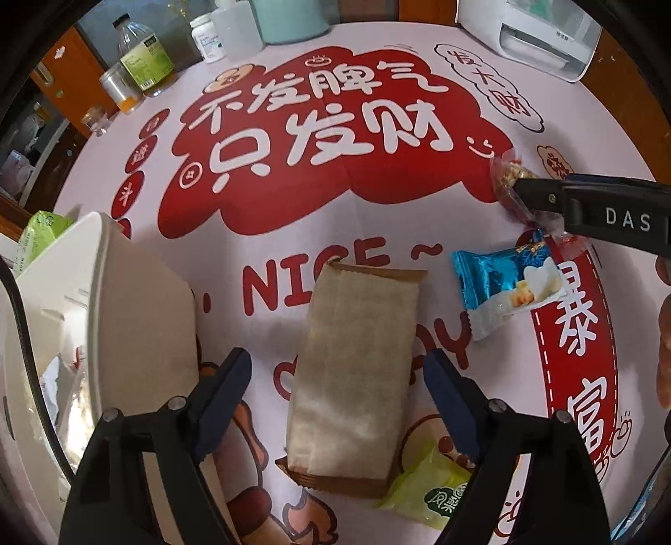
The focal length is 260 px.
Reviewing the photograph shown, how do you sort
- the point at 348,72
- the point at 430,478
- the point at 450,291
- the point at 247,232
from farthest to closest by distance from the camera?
the point at 348,72, the point at 247,232, the point at 450,291, the point at 430,478

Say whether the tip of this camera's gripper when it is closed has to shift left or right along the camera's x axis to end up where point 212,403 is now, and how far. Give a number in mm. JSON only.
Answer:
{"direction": "left", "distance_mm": 40}

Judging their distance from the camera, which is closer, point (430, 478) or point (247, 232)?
point (430, 478)

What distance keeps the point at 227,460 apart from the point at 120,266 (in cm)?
12.6

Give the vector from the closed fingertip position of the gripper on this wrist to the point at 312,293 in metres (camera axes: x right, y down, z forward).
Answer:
(-0.011, -0.030, 0.007)

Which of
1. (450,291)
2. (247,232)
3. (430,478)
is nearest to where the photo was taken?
(430,478)

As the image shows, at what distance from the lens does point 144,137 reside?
0.762 feet

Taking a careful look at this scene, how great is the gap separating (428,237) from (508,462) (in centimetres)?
13.1

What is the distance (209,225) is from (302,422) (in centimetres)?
14.6

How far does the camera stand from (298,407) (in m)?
0.117

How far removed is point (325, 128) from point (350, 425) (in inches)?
8.35

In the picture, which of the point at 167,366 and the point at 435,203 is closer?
the point at 167,366

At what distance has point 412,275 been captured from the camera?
133 mm

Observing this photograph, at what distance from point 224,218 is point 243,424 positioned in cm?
13.9

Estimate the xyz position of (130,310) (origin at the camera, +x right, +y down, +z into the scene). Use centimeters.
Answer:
(-8.7, 1.1, 8.5)

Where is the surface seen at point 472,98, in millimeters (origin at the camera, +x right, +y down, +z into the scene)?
(145, -194, 188)

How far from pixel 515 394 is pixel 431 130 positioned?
20.5 centimetres

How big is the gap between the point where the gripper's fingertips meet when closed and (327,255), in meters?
0.057

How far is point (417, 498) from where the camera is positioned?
9.4 cm

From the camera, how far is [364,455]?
108 mm

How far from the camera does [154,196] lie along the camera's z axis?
19.0cm

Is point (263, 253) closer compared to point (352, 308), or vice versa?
point (352, 308)

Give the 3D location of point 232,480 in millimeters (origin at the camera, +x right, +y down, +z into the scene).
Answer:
(-64, 124, 118)

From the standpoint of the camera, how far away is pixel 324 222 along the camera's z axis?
159mm

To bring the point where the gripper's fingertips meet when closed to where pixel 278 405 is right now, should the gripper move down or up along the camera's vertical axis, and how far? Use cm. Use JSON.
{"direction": "down", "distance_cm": 3.3}

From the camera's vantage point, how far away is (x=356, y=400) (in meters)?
0.115

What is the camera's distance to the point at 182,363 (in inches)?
4.68
